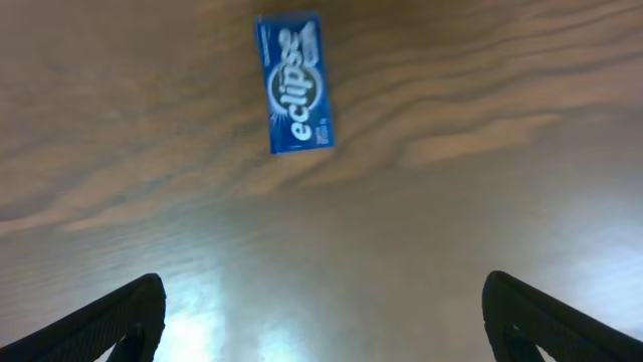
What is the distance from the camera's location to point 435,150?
223mm

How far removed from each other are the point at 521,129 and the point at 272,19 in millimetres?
183

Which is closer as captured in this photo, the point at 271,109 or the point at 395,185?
the point at 271,109

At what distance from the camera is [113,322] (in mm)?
76

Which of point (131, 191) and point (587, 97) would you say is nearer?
point (131, 191)

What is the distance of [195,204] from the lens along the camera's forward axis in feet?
0.689

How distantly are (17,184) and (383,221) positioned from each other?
232 mm

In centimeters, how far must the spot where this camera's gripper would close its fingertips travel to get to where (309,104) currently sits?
12.1

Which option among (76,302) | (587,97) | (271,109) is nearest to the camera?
(271,109)

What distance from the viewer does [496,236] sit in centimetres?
23.6

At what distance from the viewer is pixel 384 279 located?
0.230 m

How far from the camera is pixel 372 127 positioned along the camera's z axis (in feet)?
0.710

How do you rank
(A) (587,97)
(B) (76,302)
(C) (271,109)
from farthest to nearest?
(A) (587,97) → (B) (76,302) → (C) (271,109)

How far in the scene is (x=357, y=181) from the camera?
22.0 centimetres

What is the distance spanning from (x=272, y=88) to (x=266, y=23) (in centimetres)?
3.5

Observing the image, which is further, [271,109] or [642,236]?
[642,236]

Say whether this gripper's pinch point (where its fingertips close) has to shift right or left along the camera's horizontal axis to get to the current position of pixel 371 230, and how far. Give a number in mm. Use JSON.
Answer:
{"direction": "right", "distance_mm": 37}

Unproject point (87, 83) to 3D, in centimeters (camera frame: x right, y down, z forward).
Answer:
(-13.9, -5.7, 19.5)

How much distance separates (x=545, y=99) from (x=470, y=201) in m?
0.089

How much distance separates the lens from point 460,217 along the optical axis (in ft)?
0.758

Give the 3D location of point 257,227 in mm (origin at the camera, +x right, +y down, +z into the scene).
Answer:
(-40, 32, 216)

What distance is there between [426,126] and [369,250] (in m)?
0.094

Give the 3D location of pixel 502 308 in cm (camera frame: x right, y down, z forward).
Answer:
(4.7, 3.3, 8.3)

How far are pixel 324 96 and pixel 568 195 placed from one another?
197mm

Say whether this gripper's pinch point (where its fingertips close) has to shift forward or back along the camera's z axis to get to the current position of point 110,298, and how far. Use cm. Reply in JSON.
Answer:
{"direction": "back", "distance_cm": 1.7}

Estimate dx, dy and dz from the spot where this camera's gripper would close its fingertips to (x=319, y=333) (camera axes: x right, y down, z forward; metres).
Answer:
(0.001, 0.074, 0.135)

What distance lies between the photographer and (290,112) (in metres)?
0.187
